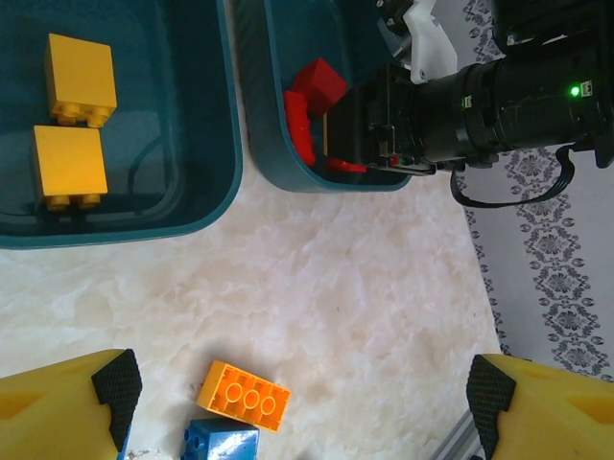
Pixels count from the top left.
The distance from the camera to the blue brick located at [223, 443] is 10 inches.
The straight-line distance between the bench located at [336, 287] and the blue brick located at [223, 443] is 7 inches.
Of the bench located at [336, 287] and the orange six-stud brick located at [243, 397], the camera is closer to the orange six-stud brick.
